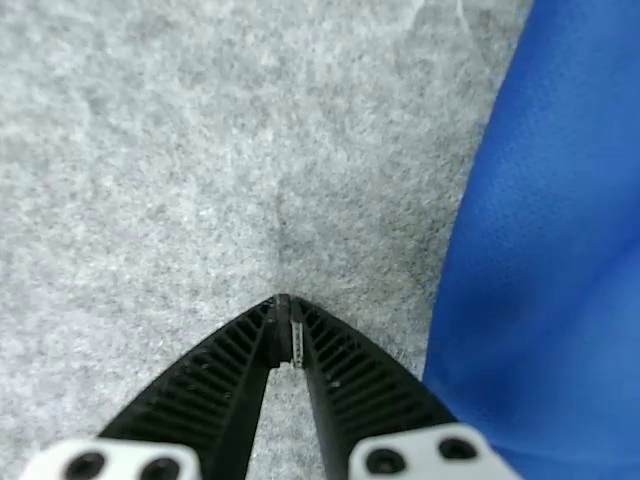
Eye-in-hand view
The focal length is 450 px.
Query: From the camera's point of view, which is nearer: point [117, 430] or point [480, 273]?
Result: point [117, 430]
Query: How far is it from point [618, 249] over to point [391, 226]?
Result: 61 millimeters
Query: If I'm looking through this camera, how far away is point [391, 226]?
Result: 126 millimeters
